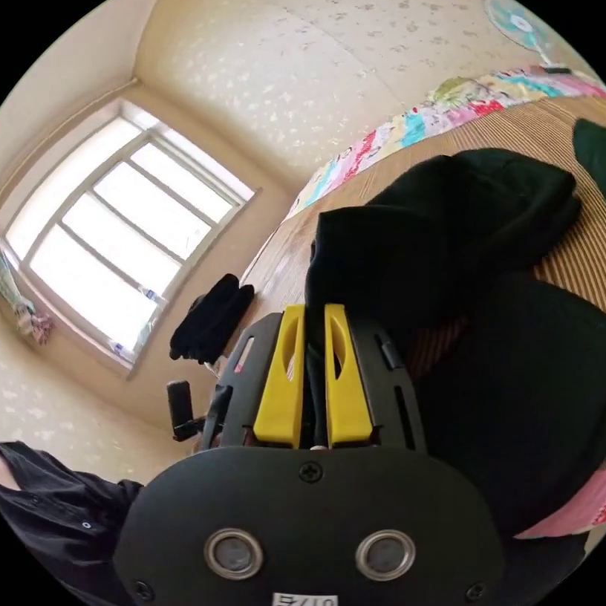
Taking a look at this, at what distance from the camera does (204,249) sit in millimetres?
1634

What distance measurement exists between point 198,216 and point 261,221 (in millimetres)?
604

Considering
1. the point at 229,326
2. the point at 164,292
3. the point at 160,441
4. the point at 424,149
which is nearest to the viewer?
the point at 424,149

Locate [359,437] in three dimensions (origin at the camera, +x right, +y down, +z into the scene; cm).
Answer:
(1.8, 4.2, 5.7)

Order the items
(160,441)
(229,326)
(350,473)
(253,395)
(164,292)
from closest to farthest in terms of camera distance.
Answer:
(350,473) < (253,395) < (229,326) < (160,441) < (164,292)

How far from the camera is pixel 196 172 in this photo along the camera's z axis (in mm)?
1757

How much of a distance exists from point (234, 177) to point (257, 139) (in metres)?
0.429

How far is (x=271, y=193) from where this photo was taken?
6.410 feet

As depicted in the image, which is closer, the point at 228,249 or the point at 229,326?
the point at 229,326

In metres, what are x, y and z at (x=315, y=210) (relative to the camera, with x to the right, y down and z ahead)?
(0.058, -0.433, 0.926)

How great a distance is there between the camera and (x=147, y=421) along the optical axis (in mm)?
1185

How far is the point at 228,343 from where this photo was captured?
2.460ft

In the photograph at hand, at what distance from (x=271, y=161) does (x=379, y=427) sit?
90.07 inches

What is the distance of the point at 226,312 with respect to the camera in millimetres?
764

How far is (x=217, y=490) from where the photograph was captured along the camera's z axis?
3.7 cm

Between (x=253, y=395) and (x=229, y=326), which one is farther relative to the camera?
(x=229, y=326)

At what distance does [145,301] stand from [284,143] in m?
1.797

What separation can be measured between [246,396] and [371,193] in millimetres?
661

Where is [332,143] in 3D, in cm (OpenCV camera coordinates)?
(22.5, -130.0, 141.7)

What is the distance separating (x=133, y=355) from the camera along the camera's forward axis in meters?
1.264

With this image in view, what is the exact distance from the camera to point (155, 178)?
5.002 feet

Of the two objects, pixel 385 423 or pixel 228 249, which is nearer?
pixel 385 423

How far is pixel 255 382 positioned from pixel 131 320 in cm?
187.3
